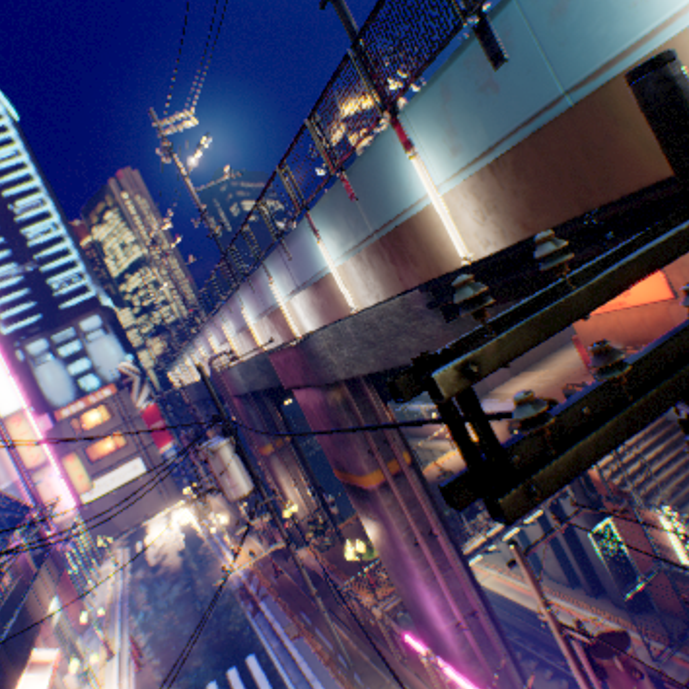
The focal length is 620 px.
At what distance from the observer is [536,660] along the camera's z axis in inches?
1066

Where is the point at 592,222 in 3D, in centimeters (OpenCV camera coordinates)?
(447, -225, 1130)

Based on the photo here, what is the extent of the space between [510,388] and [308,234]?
27.2 m

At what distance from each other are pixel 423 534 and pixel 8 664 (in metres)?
12.2

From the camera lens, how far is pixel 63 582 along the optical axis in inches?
1371

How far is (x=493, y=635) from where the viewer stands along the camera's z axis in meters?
18.0

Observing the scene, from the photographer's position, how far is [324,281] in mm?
15312

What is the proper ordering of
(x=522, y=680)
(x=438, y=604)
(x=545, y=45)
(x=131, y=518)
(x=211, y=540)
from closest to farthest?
(x=545, y=45), (x=438, y=604), (x=522, y=680), (x=211, y=540), (x=131, y=518)

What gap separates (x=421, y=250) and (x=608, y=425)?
881 centimetres

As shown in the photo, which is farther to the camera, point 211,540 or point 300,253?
point 211,540

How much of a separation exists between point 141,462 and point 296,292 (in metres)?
48.0

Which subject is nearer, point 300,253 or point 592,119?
point 592,119

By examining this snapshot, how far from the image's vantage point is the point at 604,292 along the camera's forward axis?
84.9 inches

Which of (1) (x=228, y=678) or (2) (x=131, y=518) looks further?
(2) (x=131, y=518)

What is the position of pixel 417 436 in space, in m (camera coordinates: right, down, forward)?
(4.37, 5.39, 38.35)

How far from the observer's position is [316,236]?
14219mm

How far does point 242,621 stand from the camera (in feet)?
86.8

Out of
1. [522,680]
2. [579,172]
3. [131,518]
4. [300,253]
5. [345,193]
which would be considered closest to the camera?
[579,172]

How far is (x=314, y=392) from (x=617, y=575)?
15.3 metres

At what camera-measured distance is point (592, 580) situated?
27232 millimetres

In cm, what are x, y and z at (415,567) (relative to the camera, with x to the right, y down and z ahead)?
(195, 610, 1791)

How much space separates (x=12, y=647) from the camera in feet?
61.8

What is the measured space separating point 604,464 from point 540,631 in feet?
30.1
